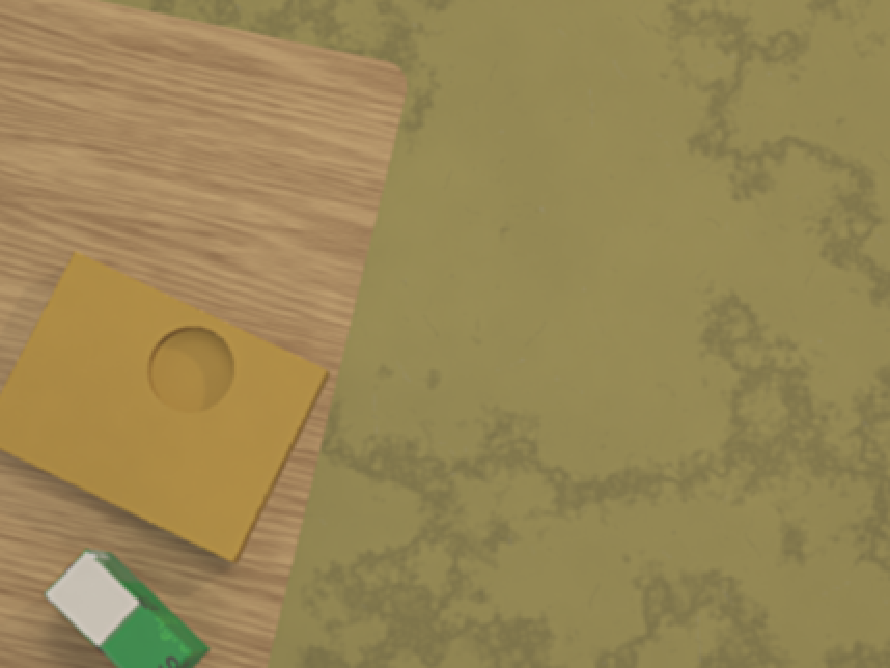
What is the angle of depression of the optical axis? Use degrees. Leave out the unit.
80
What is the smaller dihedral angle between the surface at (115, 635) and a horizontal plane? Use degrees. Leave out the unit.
0
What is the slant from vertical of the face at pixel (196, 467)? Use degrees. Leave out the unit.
90
